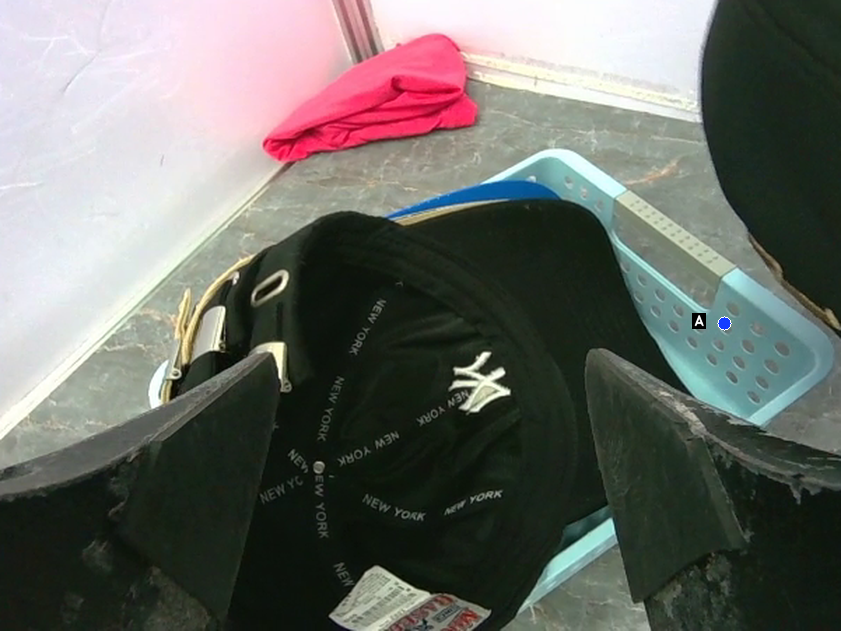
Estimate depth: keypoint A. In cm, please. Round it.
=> 29
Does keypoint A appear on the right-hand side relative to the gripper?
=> Yes
